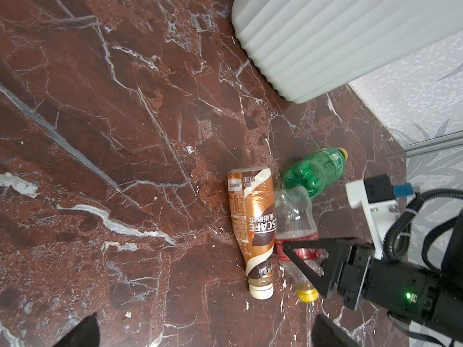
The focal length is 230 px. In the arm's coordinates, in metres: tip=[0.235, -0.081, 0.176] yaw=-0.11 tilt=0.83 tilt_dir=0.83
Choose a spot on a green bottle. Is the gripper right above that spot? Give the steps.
Green bottle: pixel (315, 172)
Where the gripper would land: (114, 279)
Gap right in the image ≈ 0.278 m
Gap up in the image ≈ 0.135 m
Image right, in the arm's axes = (cos(yaw), sin(yaw)) = (cos(-0.11), sin(-0.11)) = (0.994, -0.110)
Image up, in the arm's axes = (-sin(yaw), cos(yaw)) = (0.110, 0.994)
Move = gap right × image right + gap up × image up = 0.278 × (0.994, -0.110) + 0.135 × (0.110, 0.994) = (0.291, 0.104) m
Target = tip + move = (0.235, -0.081) + (0.291, 0.104) = (0.526, 0.023) m
Distance to move = √(0.291² + 0.104²) = 0.309 m
Lined up (within 0.02 m)? 0.309 ≥ 0.02, so no
